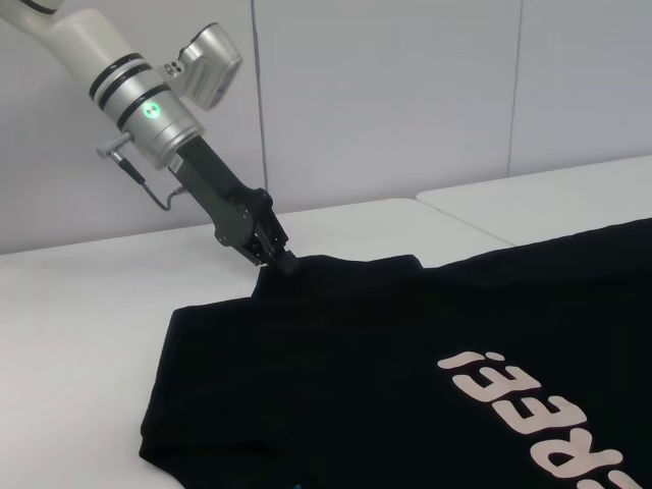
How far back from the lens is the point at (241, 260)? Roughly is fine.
Close to 26 inches.

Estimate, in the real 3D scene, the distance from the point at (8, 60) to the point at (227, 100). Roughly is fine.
9 inches

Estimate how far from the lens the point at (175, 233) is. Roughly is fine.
Approximately 30 inches.

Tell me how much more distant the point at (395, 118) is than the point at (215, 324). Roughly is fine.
Something like 14 inches.

